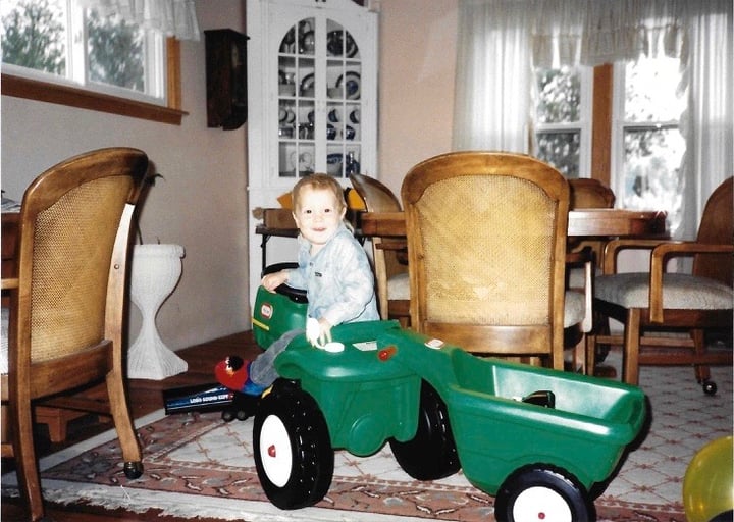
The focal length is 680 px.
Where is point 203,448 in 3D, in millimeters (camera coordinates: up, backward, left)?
(-626, -2260, 548)

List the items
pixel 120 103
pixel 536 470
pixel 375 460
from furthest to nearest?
pixel 120 103
pixel 375 460
pixel 536 470

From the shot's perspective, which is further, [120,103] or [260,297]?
[120,103]

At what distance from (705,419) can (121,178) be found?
2.31m

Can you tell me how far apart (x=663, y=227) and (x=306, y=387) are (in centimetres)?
133

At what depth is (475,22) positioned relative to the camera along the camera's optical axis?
4.98 m

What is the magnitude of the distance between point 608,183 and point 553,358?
3.26 m

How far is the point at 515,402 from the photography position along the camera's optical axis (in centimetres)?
140

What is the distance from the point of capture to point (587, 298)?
2338 mm

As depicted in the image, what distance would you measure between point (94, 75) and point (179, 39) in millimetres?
670

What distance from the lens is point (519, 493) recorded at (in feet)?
4.54

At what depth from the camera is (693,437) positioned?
2.40 meters

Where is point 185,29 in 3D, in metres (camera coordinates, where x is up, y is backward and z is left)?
(1.31, -3.82, 1.03)

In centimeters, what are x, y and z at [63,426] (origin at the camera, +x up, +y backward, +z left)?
(-58, -237, 106)

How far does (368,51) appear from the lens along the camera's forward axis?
516 cm

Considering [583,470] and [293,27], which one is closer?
[583,470]

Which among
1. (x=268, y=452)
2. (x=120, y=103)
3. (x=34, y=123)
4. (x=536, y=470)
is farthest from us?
(x=120, y=103)

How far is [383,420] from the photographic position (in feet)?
5.69

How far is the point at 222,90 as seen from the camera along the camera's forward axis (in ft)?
14.5

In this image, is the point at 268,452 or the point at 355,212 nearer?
the point at 268,452

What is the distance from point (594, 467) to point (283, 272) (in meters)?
1.10

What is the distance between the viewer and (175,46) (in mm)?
4090

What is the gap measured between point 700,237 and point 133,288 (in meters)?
2.79
